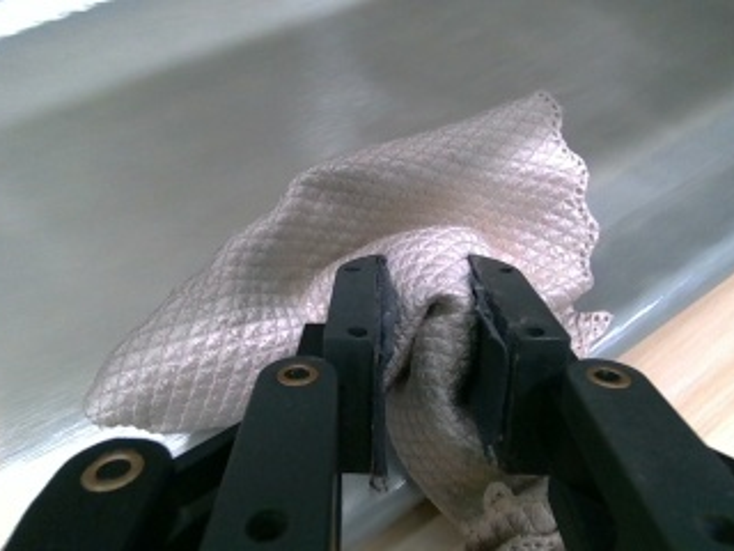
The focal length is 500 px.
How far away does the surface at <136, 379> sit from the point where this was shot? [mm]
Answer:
~101 mm
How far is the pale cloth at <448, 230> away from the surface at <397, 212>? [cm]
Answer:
~1.6 cm
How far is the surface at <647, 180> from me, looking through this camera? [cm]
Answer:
~15.2 cm
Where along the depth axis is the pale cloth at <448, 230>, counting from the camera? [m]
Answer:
~0.133 m
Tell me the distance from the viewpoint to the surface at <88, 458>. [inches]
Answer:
~2.4 in
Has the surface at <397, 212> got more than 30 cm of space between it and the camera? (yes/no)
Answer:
No
